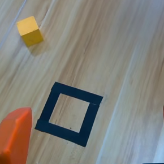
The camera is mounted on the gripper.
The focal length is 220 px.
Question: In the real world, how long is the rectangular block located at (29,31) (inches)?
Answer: 2.1 inches.

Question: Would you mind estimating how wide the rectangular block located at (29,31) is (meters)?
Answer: 0.038 meters.

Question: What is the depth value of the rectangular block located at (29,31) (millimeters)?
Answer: 449 millimeters.

